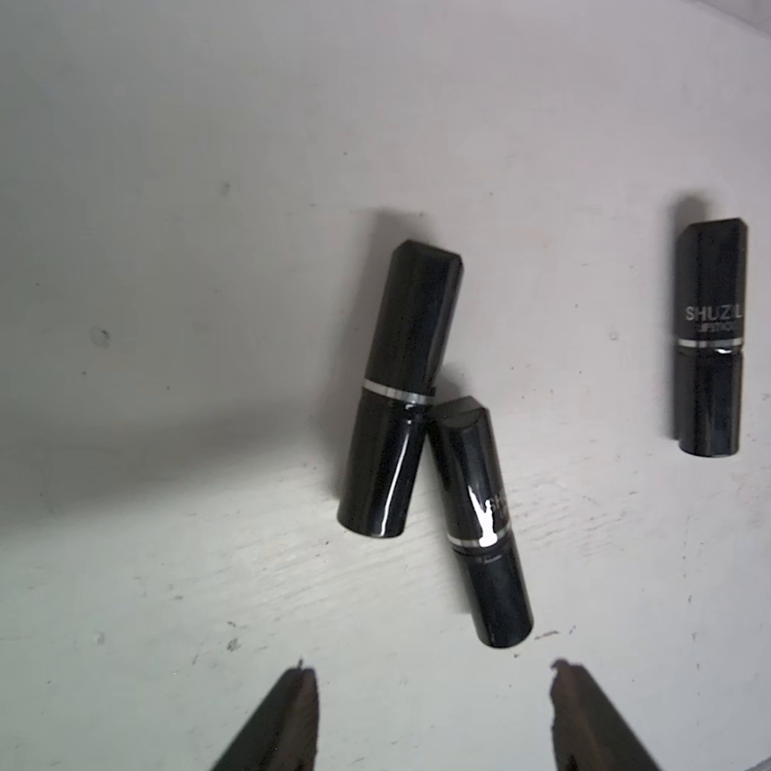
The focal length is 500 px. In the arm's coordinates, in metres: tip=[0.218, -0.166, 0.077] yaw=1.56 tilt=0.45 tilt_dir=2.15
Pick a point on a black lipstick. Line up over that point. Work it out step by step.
Black lipstick: pixel (480, 519)
Where the gripper would land: (358, 533)
Error right in the picture ≈ 0.031 m
Error up in the picture ≈ 0.007 m
Picture right, in the arm's axes = (cos(yaw), sin(yaw)) = (cos(1.56), sin(1.56)) = (0.011, 1.000)
Picture up, in the arm's axes = (-sin(yaw), cos(yaw)) = (-1.000, 0.011)
Move = error right × picture right + error up × picture up = 0.031 × (0.011, 1.000) + 0.007 × (-1.000, 0.011) = (-0.007, 0.031) m
Goal = tip + move = (0.218, -0.166) + (-0.007, 0.031) = (0.211, -0.135) m
Distance to move = √((-0.007)² + 0.031²) = 0.032 m
Lined up before the move (within 0.02 m)? 0.032 ≥ 0.02, so no
